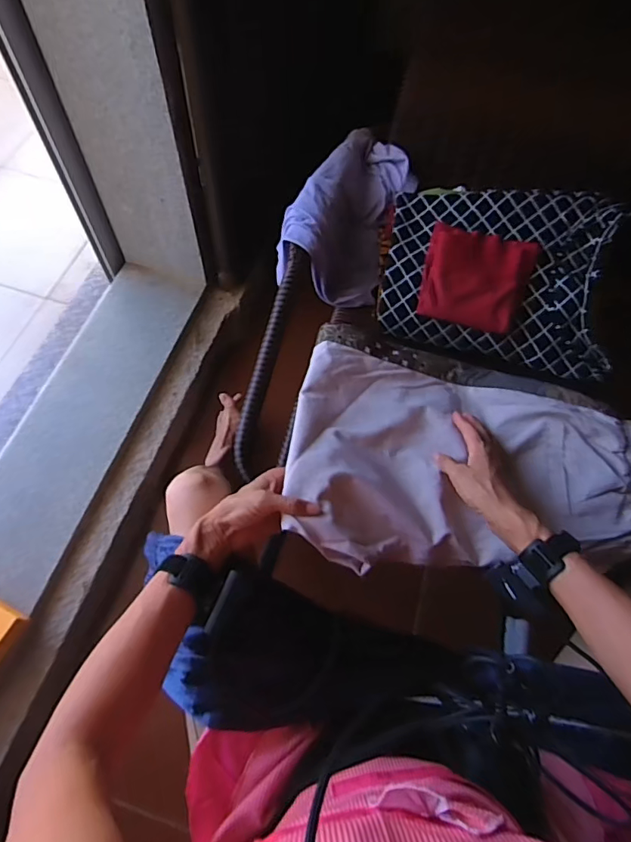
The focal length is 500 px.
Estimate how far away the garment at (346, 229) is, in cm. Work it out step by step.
Edge pixels: (383, 142), (322, 301)
True span ≈ 28.7 cm
Apparent span = √((383 − 322)² + (301 − 142)²) = 170 px
Depth = focal length × true span / apparent span = 500 × 28.7 / 170 = 84.4 cm
